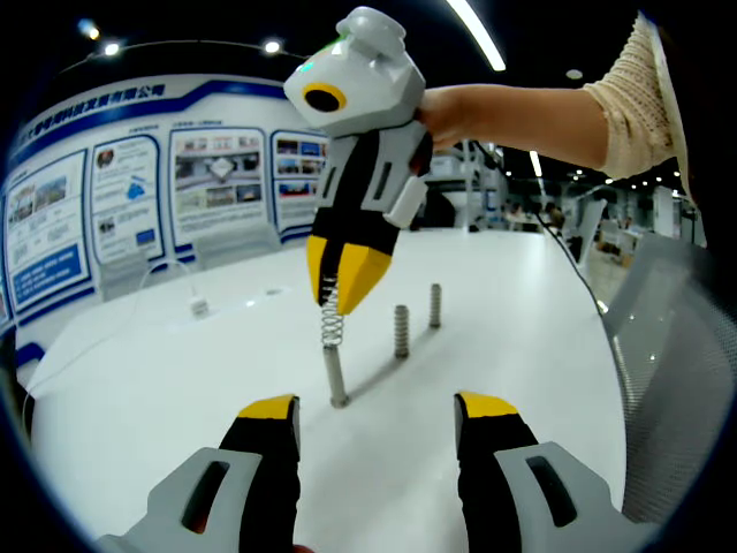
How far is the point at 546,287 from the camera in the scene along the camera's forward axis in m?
0.417

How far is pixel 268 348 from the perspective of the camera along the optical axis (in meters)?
0.281

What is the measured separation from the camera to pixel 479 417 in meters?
0.071

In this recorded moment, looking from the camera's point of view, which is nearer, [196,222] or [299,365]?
[299,365]

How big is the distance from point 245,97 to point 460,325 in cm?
257.9

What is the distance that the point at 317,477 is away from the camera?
11.9 cm

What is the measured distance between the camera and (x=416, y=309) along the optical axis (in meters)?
0.377

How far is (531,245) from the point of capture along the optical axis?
2.927 ft

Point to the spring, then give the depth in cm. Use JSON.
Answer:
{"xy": [333, 313], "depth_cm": 17.1}

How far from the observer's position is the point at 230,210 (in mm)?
1798

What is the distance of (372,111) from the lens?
0.392 ft

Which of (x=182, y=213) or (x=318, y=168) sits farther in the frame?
(x=318, y=168)

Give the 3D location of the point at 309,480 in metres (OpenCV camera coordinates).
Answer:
(-0.041, 0.128, 0.116)

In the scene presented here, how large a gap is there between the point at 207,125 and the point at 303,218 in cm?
139.2

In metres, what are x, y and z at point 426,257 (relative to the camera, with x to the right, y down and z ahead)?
(0.168, -0.078, 0.743)

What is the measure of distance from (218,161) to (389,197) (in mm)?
2214

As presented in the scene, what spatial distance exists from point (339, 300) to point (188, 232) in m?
2.064

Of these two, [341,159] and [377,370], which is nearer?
[341,159]
